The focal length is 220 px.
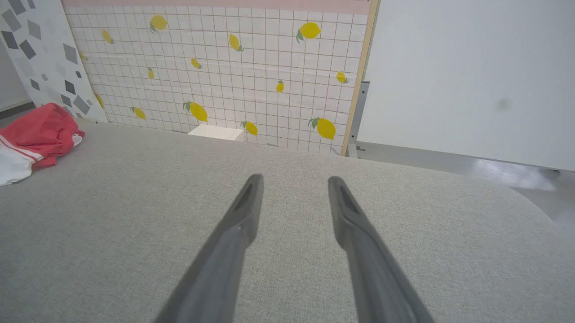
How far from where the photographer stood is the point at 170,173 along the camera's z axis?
1.188 feet

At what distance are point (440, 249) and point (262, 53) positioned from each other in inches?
32.57

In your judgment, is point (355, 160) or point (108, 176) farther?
point (355, 160)

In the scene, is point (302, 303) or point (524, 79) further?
point (524, 79)

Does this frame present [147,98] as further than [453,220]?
Yes

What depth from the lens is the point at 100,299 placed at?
0.20 metres

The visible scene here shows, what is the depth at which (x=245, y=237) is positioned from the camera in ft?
0.26

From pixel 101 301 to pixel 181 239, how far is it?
0.09 meters

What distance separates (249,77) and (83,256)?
2.647ft

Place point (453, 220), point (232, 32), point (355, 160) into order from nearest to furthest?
1. point (453, 220)
2. point (355, 160)
3. point (232, 32)

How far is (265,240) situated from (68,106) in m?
1.59

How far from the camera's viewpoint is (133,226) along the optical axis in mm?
271

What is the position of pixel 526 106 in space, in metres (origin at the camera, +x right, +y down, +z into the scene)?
(1.037, -0.235, 0.912)

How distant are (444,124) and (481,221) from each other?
2.873 ft

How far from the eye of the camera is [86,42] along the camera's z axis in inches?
37.61

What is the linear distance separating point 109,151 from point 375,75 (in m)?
0.99

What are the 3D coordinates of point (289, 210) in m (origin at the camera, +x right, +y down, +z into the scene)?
(0.003, 0.070, 0.308)

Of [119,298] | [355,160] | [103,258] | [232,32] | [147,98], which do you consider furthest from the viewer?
[147,98]

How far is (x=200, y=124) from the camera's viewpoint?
1076 mm

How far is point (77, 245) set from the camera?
246 mm

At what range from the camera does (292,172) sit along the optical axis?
1.280 ft

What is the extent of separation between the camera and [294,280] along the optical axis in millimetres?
227

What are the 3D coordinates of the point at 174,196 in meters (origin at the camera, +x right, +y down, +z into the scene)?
(-0.165, 0.052, 0.318)
